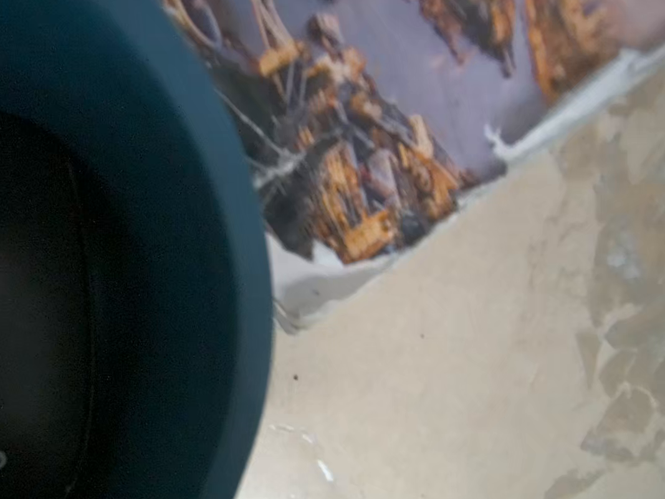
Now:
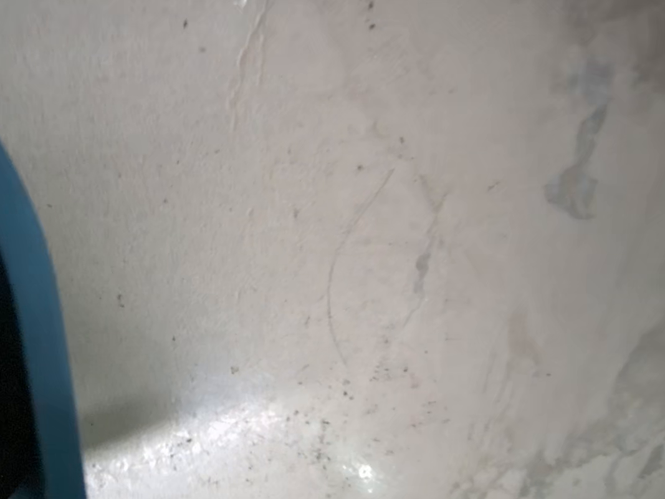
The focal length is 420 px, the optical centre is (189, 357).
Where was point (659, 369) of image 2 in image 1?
out of view
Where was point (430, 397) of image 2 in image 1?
out of view
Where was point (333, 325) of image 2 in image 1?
out of view
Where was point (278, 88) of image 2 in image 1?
out of view
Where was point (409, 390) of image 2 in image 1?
out of view
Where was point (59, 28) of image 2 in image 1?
out of view
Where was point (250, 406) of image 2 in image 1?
out of view
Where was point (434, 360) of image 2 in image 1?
out of view
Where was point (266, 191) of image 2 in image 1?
out of view
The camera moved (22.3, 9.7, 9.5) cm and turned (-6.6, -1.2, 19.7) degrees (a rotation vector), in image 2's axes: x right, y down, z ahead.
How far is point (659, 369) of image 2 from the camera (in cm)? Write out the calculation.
Same point in image 1: out of view, so can't triangulate
Estimated depth ~ 21.6 cm
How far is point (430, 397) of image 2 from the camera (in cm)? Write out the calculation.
Same point in image 1: out of view, so can't triangulate
Estimated depth ~ 16.8 cm
